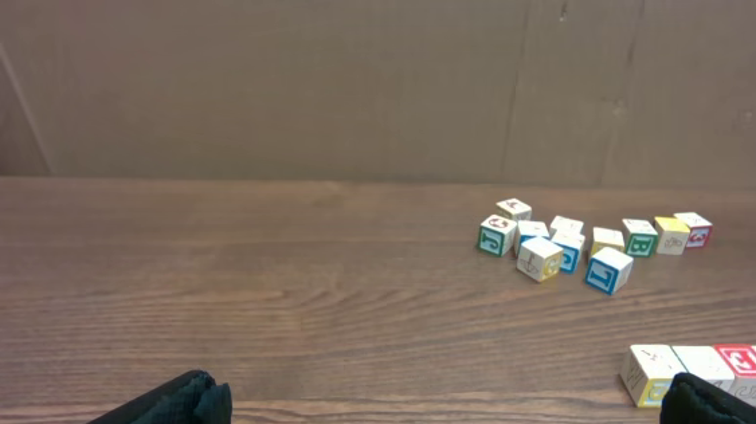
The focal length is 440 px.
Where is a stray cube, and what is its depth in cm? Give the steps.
Location: (651, 366)
Endpoints: (631, 397), (666, 344)
Apparent size = √((666 - 631)² + (397 - 344)²) = 64 px
Actual size ≈ 4.5 cm
Depth = focal length · actual size / apparent size = 440 · 4.5 / 64 = 30.9 cm
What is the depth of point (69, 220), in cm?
48.1
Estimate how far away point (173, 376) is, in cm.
30.1
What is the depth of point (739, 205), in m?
0.606
